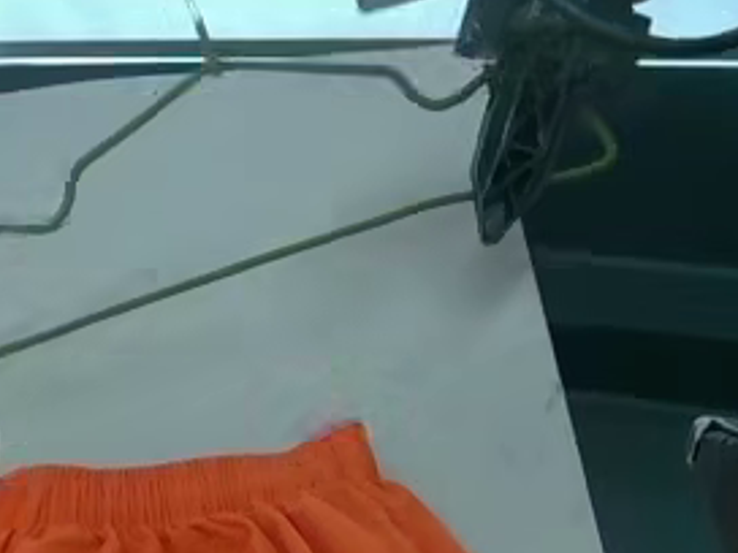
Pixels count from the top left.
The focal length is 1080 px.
Prompt: For this image, is the camera closer to point [487, 426] or not, when compared with point [438, 193]?
Response: yes

Prompt: Find the distance between point [438, 193] and point [457, 345]. Use a full sentence.
Response: A string stretched from point [438, 193] to point [457, 345] would measure 13.0 cm.

Prompt: Quick one: point [248, 237] or point [253, 402], which is farther out from the camera? Use a full sentence.
Response: Of the pair point [253, 402] and point [248, 237], the one farther out is point [248, 237].

Prompt: Farther one, point [457, 345] or point [424, 538]? Use a full sentence.
Response: Of point [457, 345] and point [424, 538], the more distant from the viewpoint is point [457, 345].

Prompt: What's the spatial distance between point [253, 402] and point [248, 237]? Use a full sentence.
Response: A string stretched from point [253, 402] to point [248, 237] would measure 13.3 cm.

Prompt: For this image, is point [316, 473] less than 19 cm away from the camera?
Response: no

